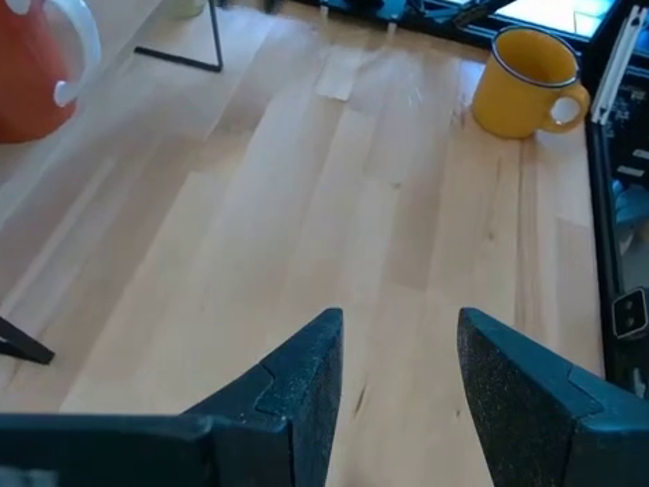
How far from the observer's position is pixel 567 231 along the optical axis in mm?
508

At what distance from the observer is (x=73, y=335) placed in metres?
0.412

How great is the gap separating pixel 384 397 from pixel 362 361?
38 mm

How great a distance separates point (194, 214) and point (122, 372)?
17.2cm

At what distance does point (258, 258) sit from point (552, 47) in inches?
17.74

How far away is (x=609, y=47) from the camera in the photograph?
613 millimetres

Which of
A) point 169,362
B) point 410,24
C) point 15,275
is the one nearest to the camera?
point 169,362

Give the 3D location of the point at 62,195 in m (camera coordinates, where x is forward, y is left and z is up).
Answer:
(0.487, 0.275, 0.050)

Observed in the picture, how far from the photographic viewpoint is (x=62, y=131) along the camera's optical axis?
0.348 meters

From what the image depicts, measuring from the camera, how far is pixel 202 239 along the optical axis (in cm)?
47.1

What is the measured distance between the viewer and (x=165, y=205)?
19.27 inches

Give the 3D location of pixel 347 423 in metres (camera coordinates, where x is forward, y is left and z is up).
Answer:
(0.385, -0.021, -0.157)

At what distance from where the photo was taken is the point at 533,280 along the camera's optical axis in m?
0.470

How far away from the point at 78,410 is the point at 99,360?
43 millimetres

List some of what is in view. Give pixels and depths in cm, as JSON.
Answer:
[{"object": "amber mug", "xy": [528, 85], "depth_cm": 50.7}]

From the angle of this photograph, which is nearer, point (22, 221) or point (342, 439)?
point (342, 439)

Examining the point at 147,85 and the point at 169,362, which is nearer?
the point at 169,362

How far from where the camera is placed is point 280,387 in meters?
0.066
